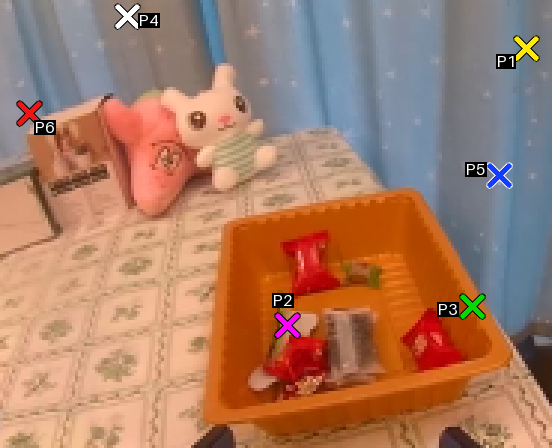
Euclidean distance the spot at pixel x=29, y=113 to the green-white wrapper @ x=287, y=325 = 95.5cm
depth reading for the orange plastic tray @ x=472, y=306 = 34.0cm
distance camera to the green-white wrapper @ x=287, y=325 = 41.4cm
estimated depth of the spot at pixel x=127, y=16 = 89.3cm
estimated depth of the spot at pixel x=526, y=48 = 82.6cm
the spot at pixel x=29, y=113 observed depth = 104.1cm
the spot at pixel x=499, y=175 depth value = 94.4cm
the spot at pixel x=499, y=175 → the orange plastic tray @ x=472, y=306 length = 70.5cm
